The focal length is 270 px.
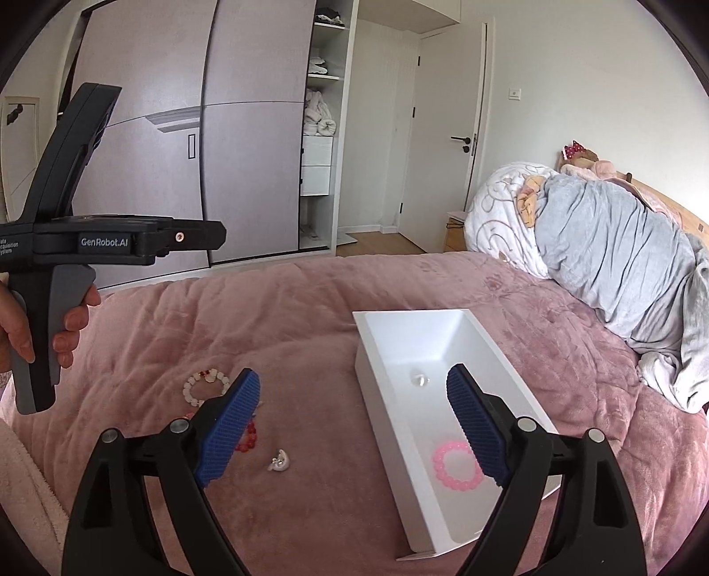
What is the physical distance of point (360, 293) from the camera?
20.30 inches

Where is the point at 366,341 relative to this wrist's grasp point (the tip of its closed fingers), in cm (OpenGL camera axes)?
(1.3, -1.7, -17.7)

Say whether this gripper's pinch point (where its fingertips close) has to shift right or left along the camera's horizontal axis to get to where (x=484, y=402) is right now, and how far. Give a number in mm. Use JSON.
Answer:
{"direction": "right", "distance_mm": 44}

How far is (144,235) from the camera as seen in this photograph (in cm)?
9.5

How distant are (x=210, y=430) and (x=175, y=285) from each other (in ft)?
1.720

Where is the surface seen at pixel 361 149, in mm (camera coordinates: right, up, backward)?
(62, 1257, -2128)

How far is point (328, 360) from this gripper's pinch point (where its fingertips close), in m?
0.272

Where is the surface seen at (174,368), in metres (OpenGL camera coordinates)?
(-0.272, -0.113, -0.335)

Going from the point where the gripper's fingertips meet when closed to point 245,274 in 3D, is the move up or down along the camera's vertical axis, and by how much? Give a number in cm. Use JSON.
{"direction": "up", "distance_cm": 7.9}

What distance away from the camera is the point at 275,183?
148.7cm

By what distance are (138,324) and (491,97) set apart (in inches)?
83.56

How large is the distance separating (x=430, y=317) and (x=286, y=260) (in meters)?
1.500

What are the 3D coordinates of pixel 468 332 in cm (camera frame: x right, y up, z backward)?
(16.7, -5.6, -37.2)

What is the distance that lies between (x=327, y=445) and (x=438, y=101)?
92.24 inches

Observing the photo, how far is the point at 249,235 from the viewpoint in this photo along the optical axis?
1.583m

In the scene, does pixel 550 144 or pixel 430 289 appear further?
pixel 550 144

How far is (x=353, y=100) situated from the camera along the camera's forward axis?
1.845 meters

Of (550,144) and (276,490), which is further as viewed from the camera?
(550,144)

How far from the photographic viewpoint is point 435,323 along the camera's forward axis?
388 mm

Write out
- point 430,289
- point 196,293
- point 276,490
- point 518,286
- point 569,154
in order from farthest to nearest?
point 569,154
point 518,286
point 430,289
point 196,293
point 276,490

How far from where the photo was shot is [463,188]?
1.744 meters

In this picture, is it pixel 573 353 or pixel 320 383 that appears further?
pixel 573 353

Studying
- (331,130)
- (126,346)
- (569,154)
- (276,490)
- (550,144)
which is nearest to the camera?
(276,490)

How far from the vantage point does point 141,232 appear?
0.094 metres

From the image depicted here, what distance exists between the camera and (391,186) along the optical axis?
2.441 metres

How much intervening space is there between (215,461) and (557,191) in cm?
97.5

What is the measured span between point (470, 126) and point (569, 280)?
4.668 ft
